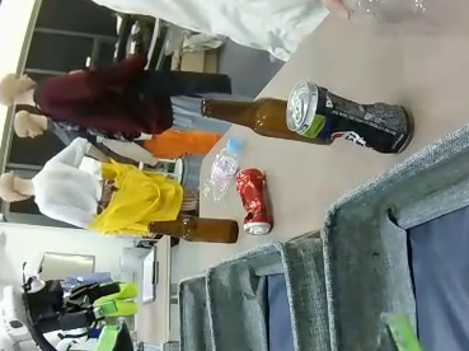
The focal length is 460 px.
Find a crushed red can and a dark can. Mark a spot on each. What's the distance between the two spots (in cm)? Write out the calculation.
Crushed red can: pixel (258, 223), depth ≈ 82.4 cm
Dark can: pixel (320, 115), depth ≈ 44.7 cm
Offset across the image ≈ 12.6 cm
Depth offset = 82.4 - 44.7 = 37.7 cm
Total distance = √(offset across the image² + depth offset²) = √(12.6² + 37.7²) = 39.7 cm
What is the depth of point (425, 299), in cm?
43.8
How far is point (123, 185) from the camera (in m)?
2.740
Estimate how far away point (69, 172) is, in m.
2.595
